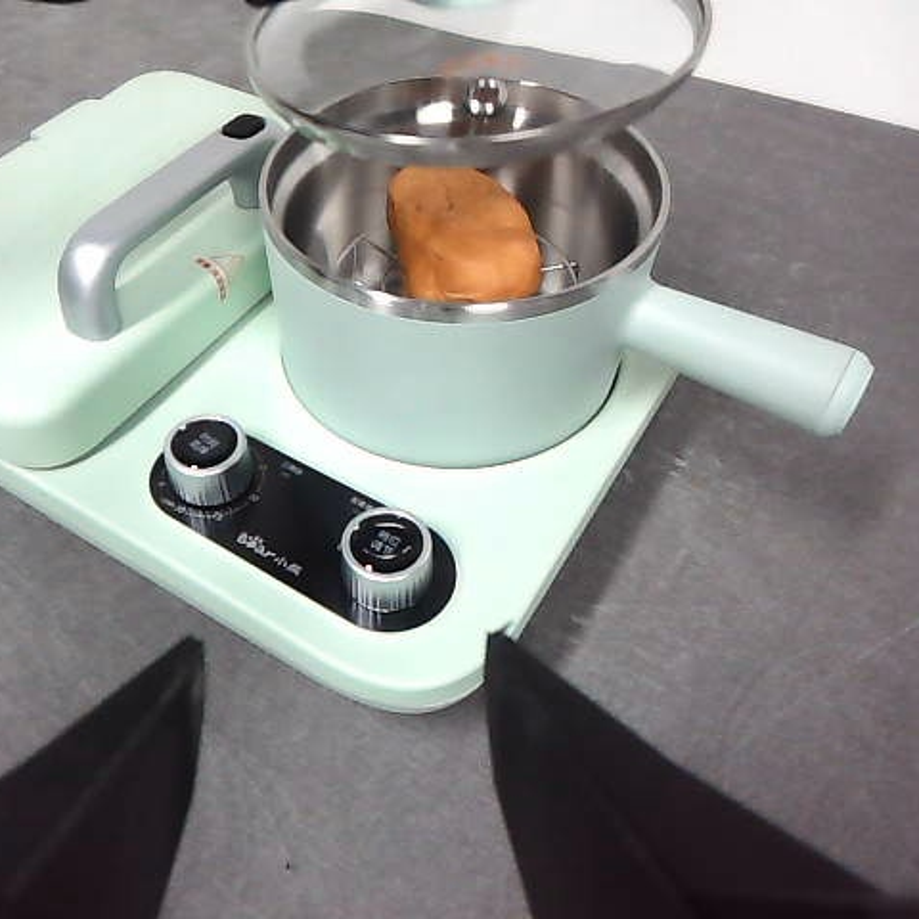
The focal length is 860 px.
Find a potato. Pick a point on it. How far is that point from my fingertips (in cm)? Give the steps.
Where the fingertips would meet: pixel (345, 664), depth ≈ 12.3 cm
Potato: pixel (462, 230), depth ≈ 32.5 cm
Forward = object depth - fingertip depth = 32.5 - 12.3 = 20.2 cm
Right of the fingertips ≈ 4.5 cm
Down from the fingertips ≈ -11.5 cm
Distance = √(forward² + right² + down²) = √(20.2² + 4.5² + (-11.5)²) = 23.7 cm
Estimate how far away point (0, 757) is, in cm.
34.0
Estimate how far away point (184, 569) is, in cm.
32.9
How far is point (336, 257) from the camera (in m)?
0.386
